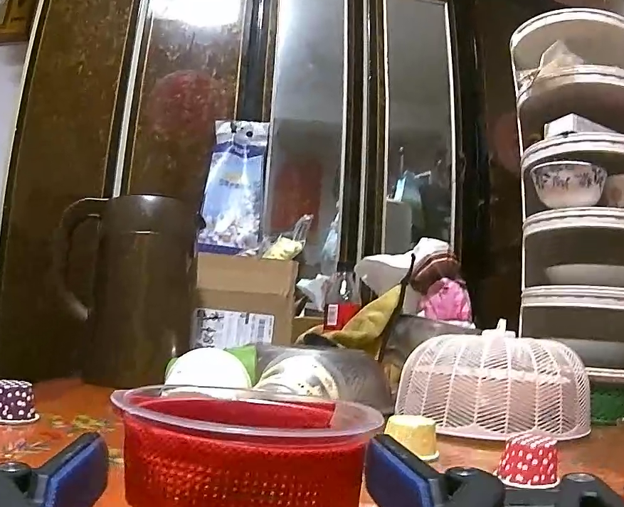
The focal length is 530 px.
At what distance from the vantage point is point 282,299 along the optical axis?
2.652ft

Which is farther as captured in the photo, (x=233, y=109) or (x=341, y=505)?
(x=233, y=109)

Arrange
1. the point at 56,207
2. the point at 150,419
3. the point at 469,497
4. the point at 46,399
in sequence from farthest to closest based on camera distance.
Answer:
the point at 56,207, the point at 46,399, the point at 150,419, the point at 469,497

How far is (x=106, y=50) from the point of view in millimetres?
1298

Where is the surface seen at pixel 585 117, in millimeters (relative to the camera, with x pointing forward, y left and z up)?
(655, -386, 196)

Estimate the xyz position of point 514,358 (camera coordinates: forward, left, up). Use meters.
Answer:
(0.463, -0.192, -0.093)

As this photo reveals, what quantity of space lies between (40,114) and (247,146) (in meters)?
0.567

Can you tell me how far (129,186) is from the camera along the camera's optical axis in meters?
1.269

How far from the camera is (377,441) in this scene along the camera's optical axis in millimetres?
117

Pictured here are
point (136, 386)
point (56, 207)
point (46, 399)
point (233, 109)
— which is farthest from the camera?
point (233, 109)

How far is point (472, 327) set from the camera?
796mm

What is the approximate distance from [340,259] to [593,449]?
960 mm

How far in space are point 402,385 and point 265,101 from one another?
1000 millimetres

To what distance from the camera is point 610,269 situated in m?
0.617

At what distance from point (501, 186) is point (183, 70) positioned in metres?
0.915

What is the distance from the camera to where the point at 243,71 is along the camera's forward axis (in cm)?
135.8

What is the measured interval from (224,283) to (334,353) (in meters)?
0.258

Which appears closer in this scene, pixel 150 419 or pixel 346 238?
pixel 150 419

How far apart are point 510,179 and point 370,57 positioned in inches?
20.30

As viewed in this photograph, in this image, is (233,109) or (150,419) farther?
(233,109)

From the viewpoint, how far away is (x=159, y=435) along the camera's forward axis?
110mm

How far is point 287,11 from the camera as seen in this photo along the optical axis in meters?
1.406

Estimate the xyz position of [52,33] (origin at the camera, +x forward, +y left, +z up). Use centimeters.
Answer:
(127.7, 70.1, 64.8)
